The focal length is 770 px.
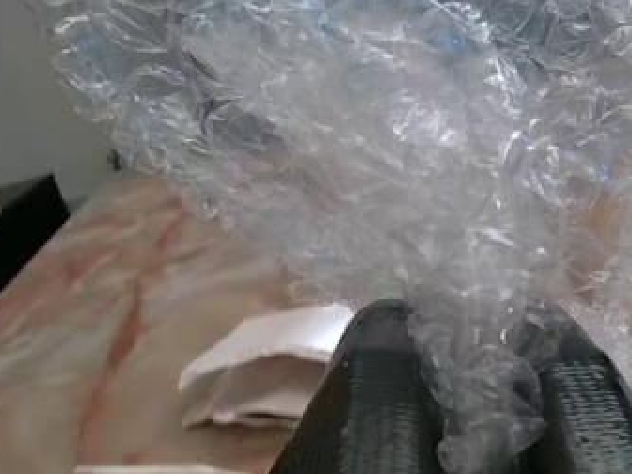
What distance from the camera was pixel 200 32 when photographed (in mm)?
105

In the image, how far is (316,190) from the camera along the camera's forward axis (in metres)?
0.098

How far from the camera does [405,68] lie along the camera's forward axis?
0.328ft

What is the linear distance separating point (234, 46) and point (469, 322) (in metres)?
0.051

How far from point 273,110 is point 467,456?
53 millimetres

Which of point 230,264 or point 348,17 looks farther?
point 230,264

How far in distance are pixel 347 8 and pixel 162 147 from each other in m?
0.031

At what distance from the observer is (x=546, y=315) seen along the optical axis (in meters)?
0.077

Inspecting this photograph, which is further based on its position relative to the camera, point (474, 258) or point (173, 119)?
point (173, 119)

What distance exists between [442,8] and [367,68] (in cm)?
1.4

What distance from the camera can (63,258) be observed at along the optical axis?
2.362 ft

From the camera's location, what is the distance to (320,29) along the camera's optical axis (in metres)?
0.103

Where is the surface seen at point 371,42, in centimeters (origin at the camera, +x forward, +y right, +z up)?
(10.2, 0.8, 2.6)

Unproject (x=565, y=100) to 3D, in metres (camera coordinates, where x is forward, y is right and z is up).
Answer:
(0.106, 0.035, 0.019)

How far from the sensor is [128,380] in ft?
1.438

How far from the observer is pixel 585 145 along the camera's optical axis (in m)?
0.105

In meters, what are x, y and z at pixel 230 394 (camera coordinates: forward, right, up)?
(0.357, -0.039, -0.073)

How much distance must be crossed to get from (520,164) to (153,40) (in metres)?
0.052

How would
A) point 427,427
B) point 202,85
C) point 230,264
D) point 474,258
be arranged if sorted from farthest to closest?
point 230,264, point 202,85, point 474,258, point 427,427

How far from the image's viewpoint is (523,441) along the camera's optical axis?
2.59 inches

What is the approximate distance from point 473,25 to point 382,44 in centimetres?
1.3

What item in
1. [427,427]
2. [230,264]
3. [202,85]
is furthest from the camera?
[230,264]

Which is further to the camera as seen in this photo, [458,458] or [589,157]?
[589,157]
